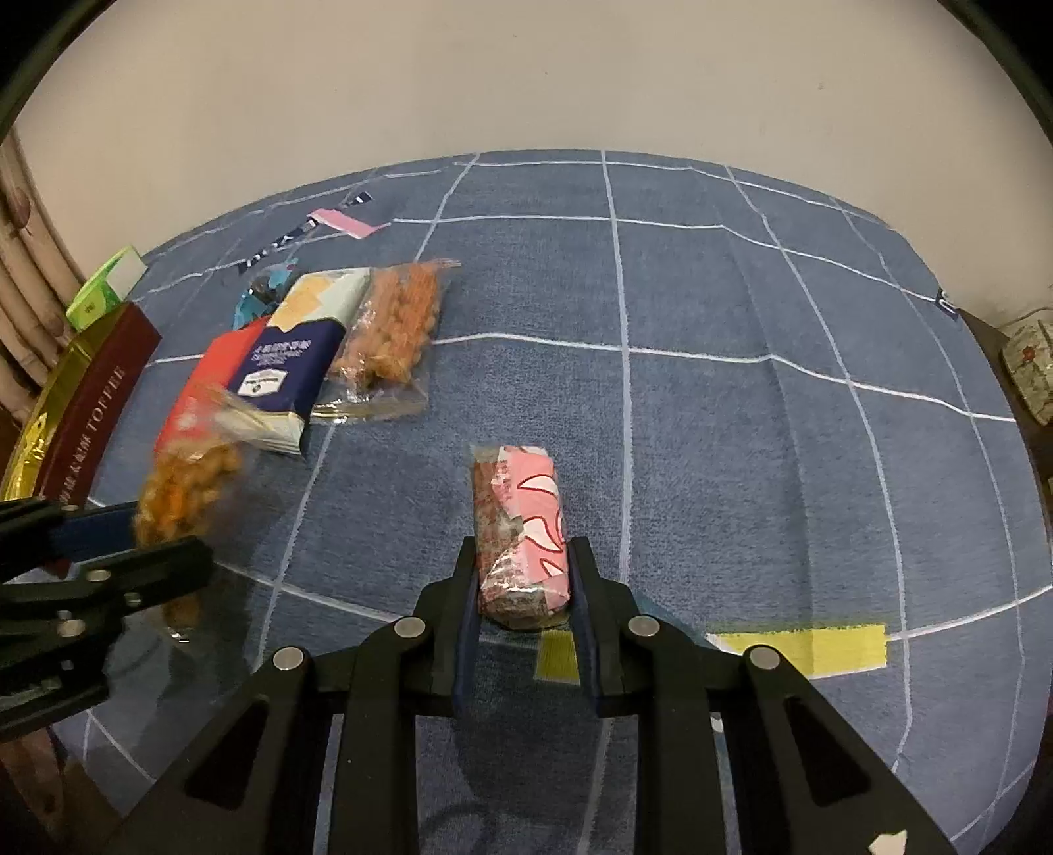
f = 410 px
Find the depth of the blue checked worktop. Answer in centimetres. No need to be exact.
15
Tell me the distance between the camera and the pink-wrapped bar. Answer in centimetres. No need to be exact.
11
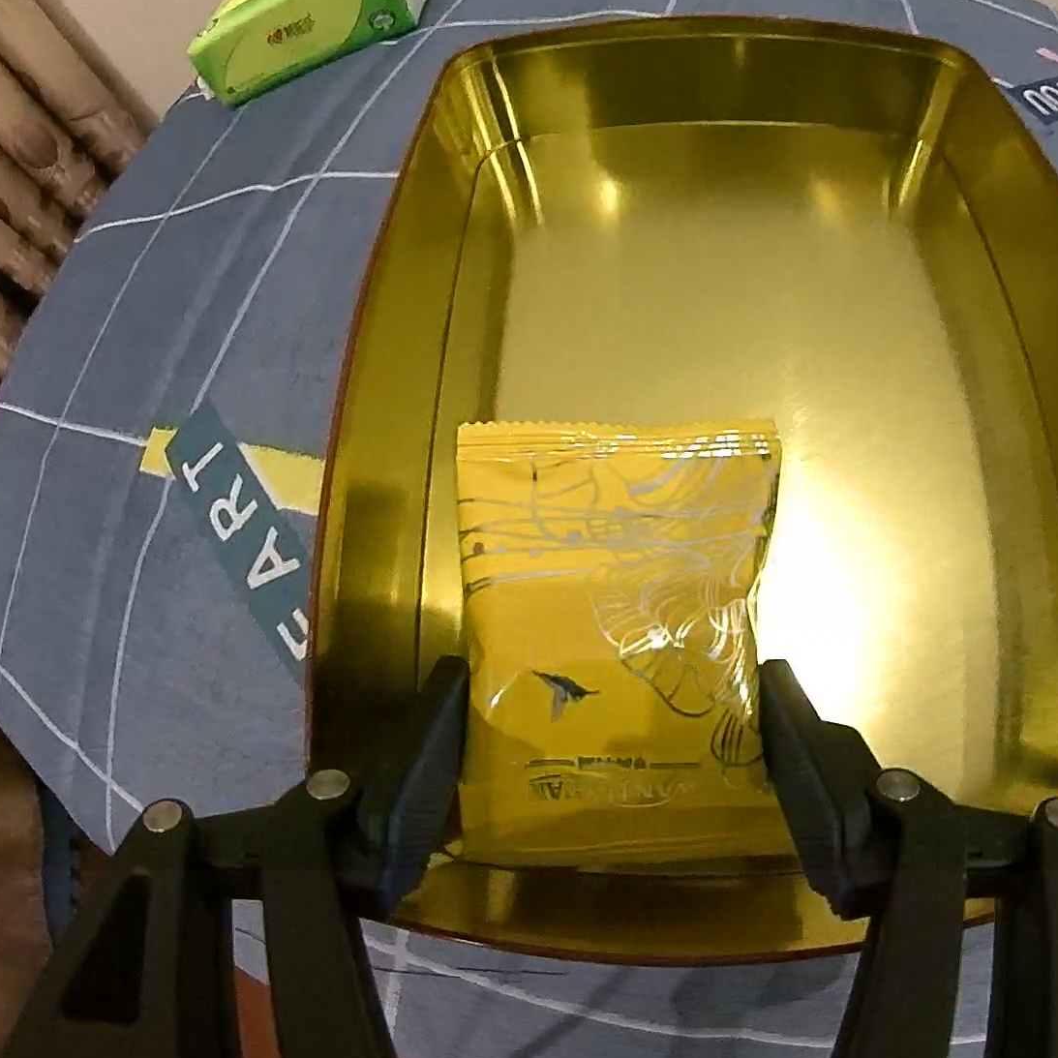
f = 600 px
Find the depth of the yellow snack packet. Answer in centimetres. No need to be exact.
10
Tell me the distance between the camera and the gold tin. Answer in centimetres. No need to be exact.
16
